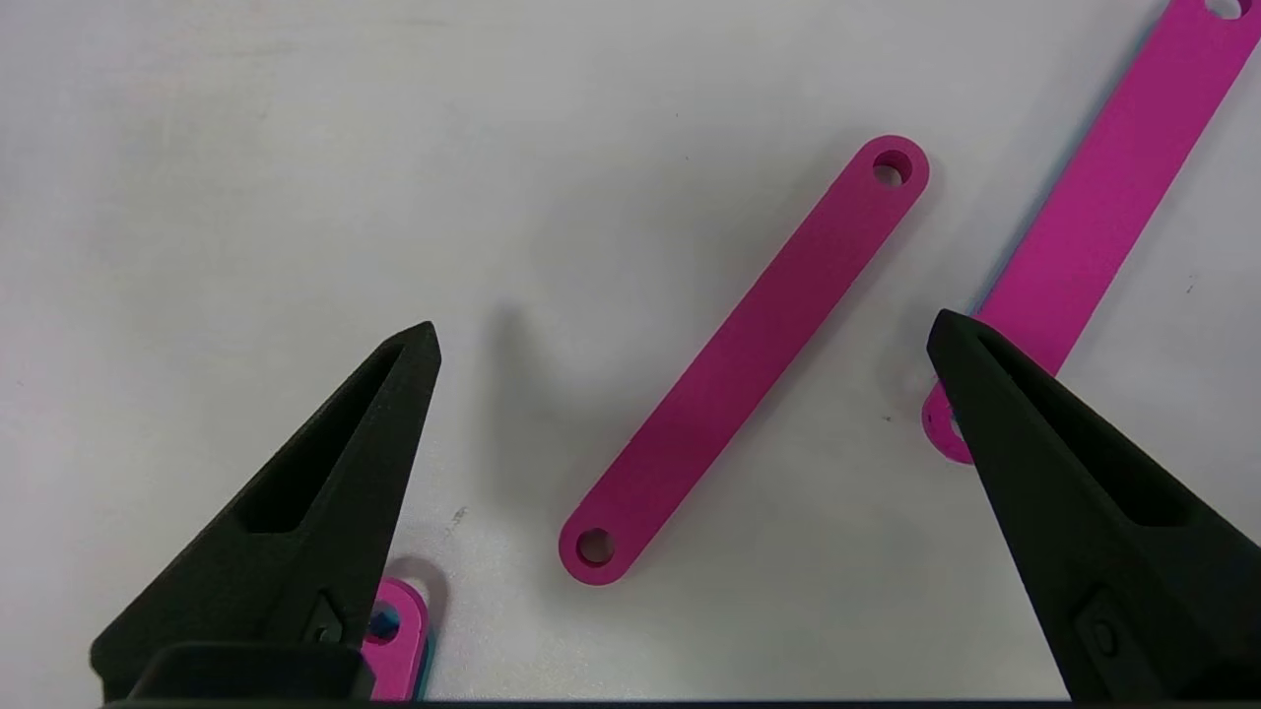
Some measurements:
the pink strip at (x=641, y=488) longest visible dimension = 127 millimetres
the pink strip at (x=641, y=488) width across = 17 millimetres
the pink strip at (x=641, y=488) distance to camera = 145 millimetres
